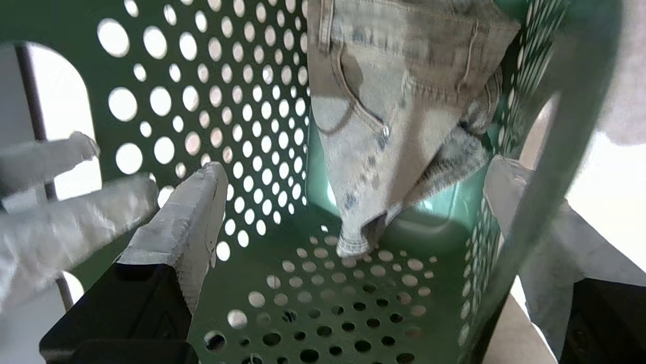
Could you work out the distance between pixel 625,156 and pixel 432,214?
A. 10.0 cm B. 19.9 cm
B.
For the log: distance between pixel 366,159 and pixel 362,167 in centimetres?
0.9 cm
is pixel 432,214 nearer to camera compared to pixel 366,159
A. No B. Yes
A.
I'm trying to figure out if pixel 362,167 or pixel 510,328 is closer to the camera. Which?
A. pixel 362,167 B. pixel 510,328
A.
Does pixel 609,204 fall at a range of less than 20 cm from the camera?
A. No B. Yes
A.
I want to know how far pixel 510,328 is from pixel 301,222.
A. 29.2 cm B. 14.5 cm C. 59.0 cm
A.
Compute the depth of pixel 301,222 in camera coordinates.
A. 91.6 cm B. 9.3 cm C. 19.9 cm D. 42.7 cm
D.
